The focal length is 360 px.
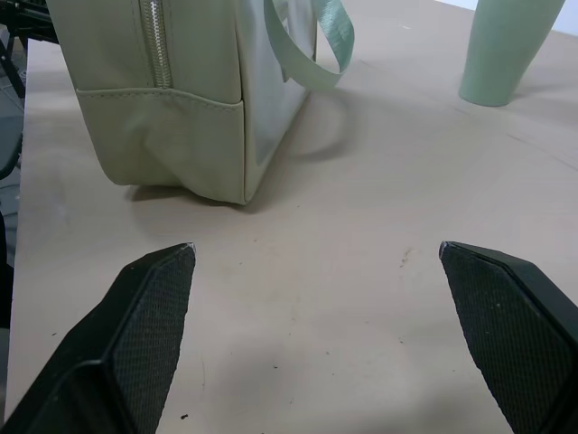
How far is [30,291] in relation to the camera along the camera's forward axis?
18.7cm

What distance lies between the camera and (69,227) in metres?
0.225

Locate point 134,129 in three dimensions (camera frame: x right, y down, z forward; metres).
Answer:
(-0.085, -0.049, 0.201)

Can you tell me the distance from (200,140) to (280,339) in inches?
4.51

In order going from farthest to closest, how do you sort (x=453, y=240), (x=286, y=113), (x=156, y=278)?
1. (x=286, y=113)
2. (x=453, y=240)
3. (x=156, y=278)

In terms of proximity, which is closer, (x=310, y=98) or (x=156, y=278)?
(x=156, y=278)

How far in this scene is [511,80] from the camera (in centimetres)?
33.6

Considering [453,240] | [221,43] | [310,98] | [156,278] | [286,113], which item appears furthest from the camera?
[310,98]

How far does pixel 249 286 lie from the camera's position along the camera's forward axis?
0.617ft

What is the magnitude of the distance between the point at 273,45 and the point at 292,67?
18mm

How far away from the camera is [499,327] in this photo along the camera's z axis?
75mm

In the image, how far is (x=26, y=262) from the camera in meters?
0.203

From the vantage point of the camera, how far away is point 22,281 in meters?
0.192

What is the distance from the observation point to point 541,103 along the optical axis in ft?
1.141

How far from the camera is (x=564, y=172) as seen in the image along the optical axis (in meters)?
0.264

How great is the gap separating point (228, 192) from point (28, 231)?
13.0cm

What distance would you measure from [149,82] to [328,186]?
0.425 ft

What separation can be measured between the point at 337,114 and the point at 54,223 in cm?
24.6

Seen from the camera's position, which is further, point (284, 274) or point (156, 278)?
point (284, 274)

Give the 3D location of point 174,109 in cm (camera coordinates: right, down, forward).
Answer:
(-5.9, -5.7, 19.1)

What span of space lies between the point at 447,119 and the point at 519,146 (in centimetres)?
6.5

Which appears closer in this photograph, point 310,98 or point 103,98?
point 103,98

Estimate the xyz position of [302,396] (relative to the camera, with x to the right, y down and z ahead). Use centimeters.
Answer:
(0.8, 7.3, 14.4)
